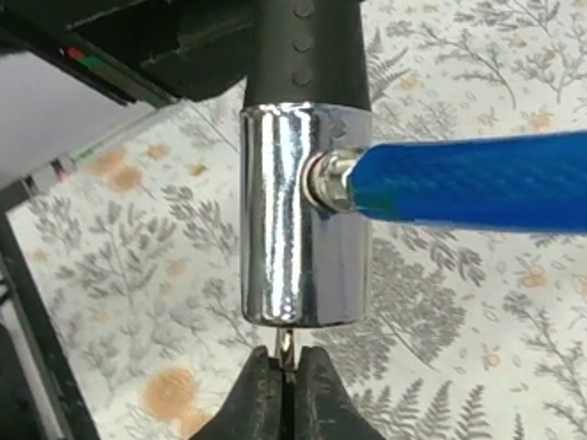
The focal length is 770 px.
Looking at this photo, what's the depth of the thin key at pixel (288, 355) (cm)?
13.3
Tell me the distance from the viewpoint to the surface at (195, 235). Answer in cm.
60.5
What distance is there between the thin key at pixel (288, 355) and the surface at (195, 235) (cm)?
47.9
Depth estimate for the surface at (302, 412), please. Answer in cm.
10.7
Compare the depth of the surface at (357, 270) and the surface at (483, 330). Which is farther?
surface at (483, 330)
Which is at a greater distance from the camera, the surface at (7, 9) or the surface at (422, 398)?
surface at (422, 398)
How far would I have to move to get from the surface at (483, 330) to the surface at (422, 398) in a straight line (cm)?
6.0
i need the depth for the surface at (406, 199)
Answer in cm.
10.9
